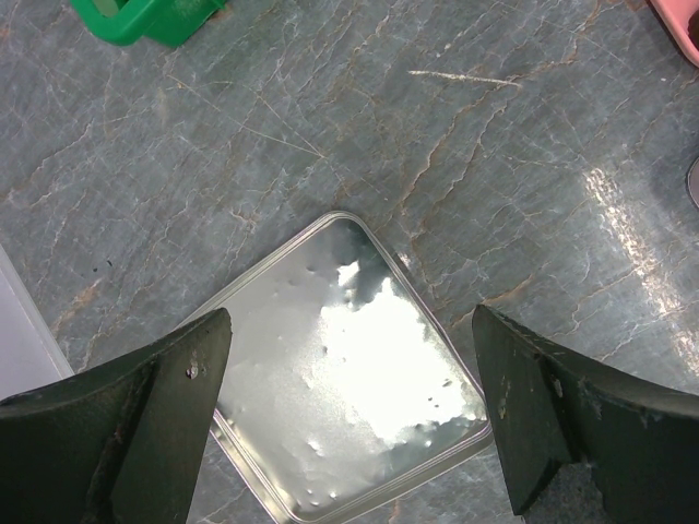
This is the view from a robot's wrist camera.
How far must I translate sideways so my jaws align with the pink tray located at <675, 21> (inches)? Tell me briefly.
Should be 6.7 in right.
How far off is the green tray located at <120, 22> from the hand's fingertips (inches)? Tell me briefly.
Around 8.6 in to the green tray located at <120, 22>.
How much further along its pointing direction must the tool tip go to reach the level of the pink tray located at <675, 21> (inches)? Tell me briefly.
6.3 in.
